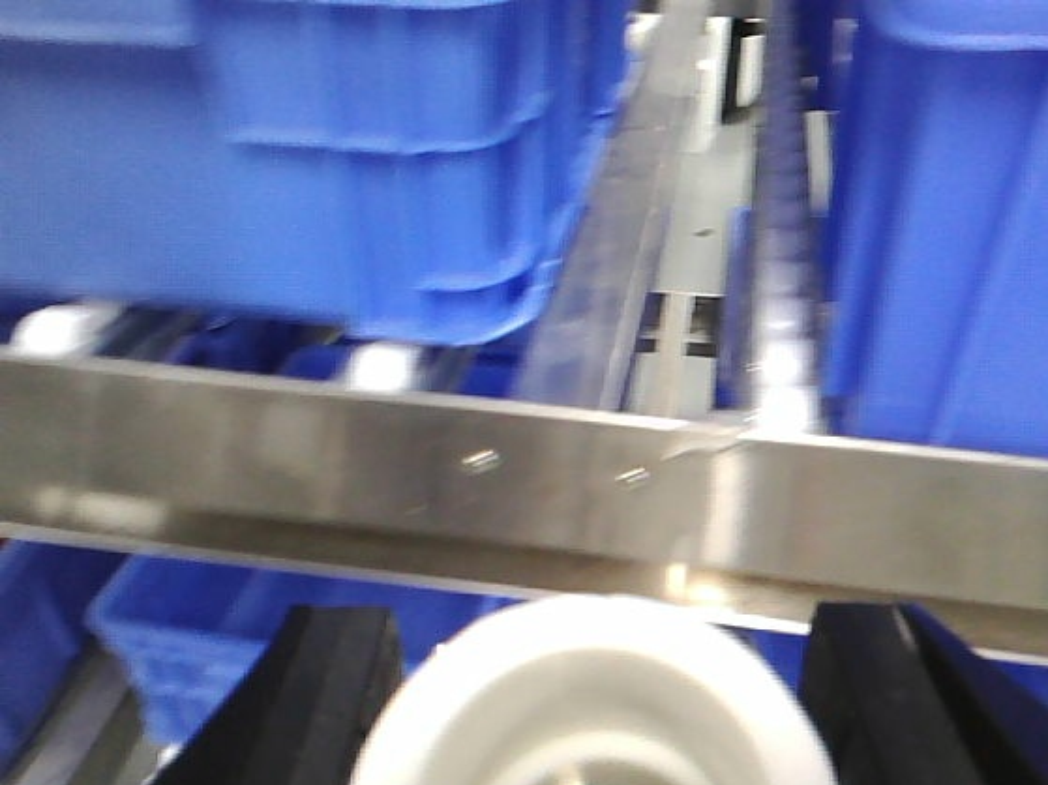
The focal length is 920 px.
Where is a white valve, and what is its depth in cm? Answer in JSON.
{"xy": [597, 752], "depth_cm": 9.9}
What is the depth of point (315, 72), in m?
0.31
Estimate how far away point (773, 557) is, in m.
0.33
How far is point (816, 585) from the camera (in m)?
0.34
